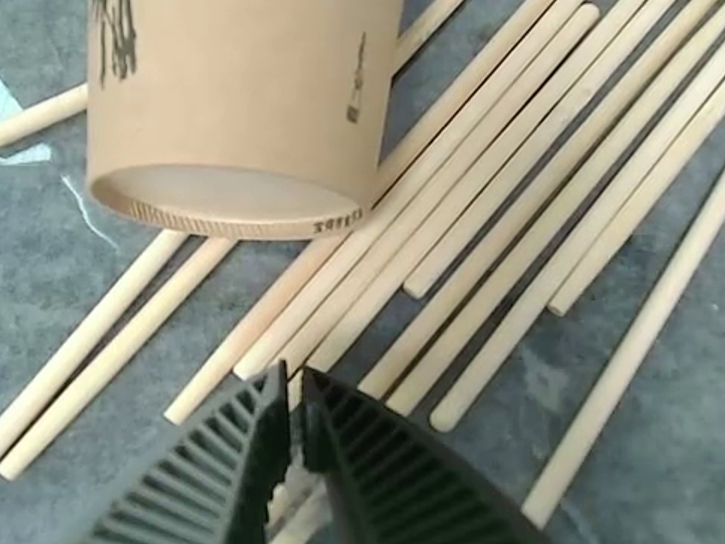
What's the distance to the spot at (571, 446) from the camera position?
14.6 cm

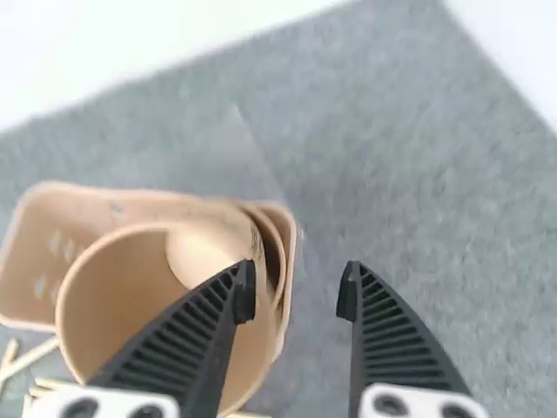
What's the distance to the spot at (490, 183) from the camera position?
38.8 cm

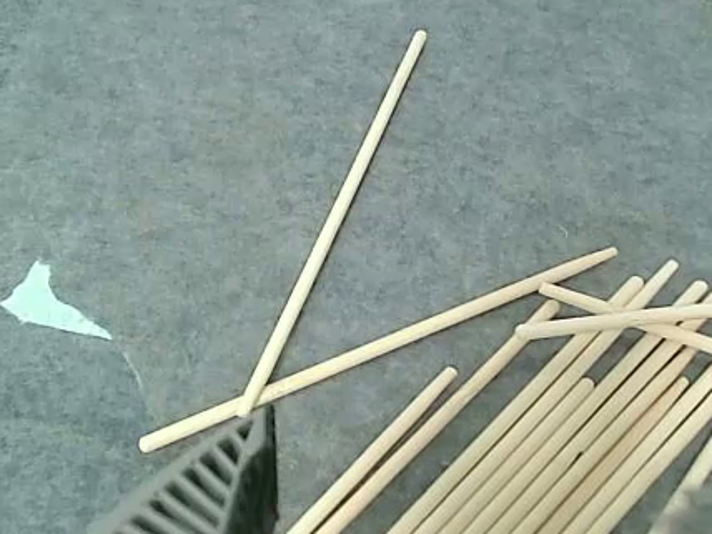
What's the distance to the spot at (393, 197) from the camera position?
25.7 cm

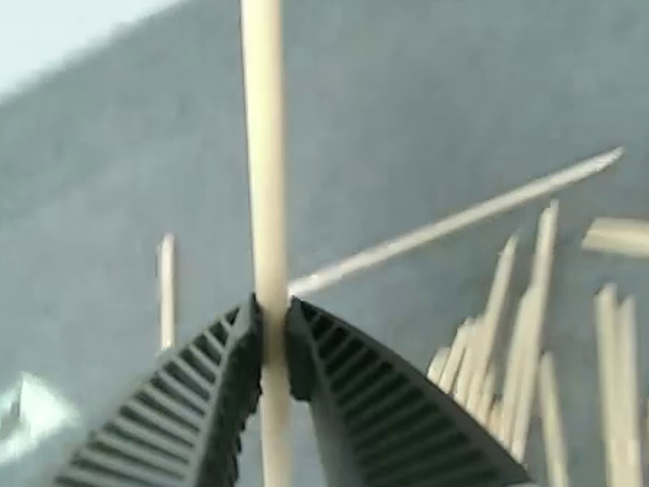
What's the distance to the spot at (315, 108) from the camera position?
30.6 cm

